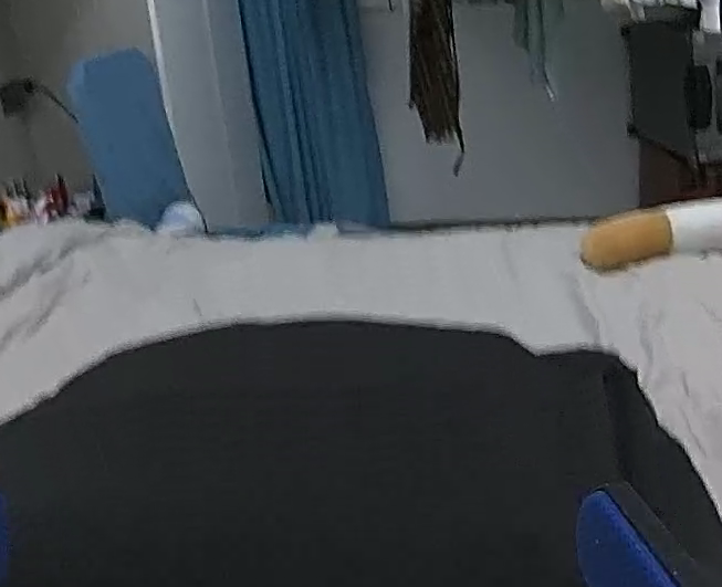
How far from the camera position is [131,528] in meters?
0.357

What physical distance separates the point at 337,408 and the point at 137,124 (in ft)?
4.011

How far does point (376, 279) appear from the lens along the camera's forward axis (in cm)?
98.9

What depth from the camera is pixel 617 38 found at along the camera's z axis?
2.269m

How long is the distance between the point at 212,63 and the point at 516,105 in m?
1.133

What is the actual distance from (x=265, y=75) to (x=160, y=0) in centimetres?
77.6

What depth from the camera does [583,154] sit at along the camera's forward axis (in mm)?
2487

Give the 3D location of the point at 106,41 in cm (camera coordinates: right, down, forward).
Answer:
(-64.1, -65.1, 157.5)

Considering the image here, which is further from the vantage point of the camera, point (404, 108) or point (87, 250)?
point (404, 108)

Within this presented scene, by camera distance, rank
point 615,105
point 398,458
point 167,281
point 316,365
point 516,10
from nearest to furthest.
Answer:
1. point 398,458
2. point 316,365
3. point 167,281
4. point 516,10
5. point 615,105

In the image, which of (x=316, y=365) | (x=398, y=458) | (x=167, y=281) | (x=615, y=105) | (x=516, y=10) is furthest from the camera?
(x=615, y=105)

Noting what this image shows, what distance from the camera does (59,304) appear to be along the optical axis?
999 millimetres

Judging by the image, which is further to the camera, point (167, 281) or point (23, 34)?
point (23, 34)

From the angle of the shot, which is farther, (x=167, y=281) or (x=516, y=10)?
(x=516, y=10)

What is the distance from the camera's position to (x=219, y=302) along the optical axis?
965mm

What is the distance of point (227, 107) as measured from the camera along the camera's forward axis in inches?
82.49

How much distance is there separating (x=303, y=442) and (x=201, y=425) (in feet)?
0.231

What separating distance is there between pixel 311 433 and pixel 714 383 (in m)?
0.469

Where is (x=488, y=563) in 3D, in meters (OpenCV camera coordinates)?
(0.068, 0.138, 0.329)

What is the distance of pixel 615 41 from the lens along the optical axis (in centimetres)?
227.7

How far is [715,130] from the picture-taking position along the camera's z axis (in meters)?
1.780

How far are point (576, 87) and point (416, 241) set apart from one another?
1606 millimetres

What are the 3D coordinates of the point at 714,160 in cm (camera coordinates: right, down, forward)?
(106.9, -38.9, 182.0)
